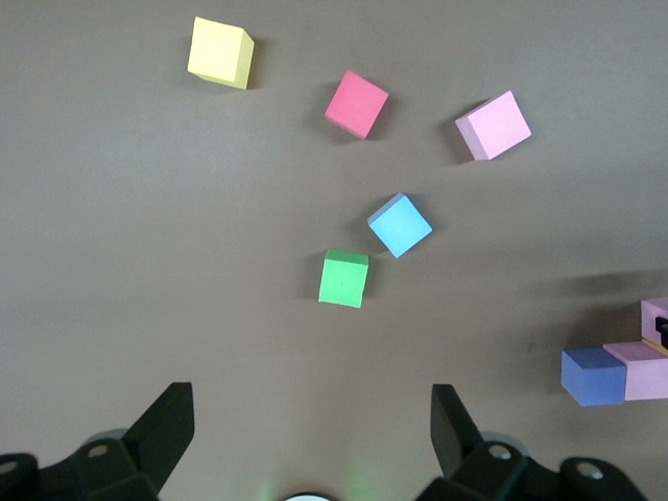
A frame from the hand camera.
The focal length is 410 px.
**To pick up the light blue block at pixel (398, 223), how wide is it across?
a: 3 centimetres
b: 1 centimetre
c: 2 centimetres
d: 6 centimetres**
d: 6 centimetres

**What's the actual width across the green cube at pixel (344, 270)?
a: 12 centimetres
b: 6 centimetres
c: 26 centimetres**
b: 6 centimetres

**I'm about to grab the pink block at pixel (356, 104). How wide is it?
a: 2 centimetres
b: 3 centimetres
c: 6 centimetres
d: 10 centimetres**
c: 6 centimetres

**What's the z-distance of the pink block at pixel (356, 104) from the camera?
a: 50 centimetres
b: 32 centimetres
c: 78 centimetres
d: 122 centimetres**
a: 50 centimetres

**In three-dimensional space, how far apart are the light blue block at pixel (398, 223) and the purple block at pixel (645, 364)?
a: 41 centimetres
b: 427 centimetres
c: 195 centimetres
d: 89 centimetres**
a: 41 centimetres

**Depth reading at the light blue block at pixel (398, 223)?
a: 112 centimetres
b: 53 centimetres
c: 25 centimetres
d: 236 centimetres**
b: 53 centimetres

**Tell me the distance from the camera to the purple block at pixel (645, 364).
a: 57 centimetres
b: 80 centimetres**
a: 57 centimetres

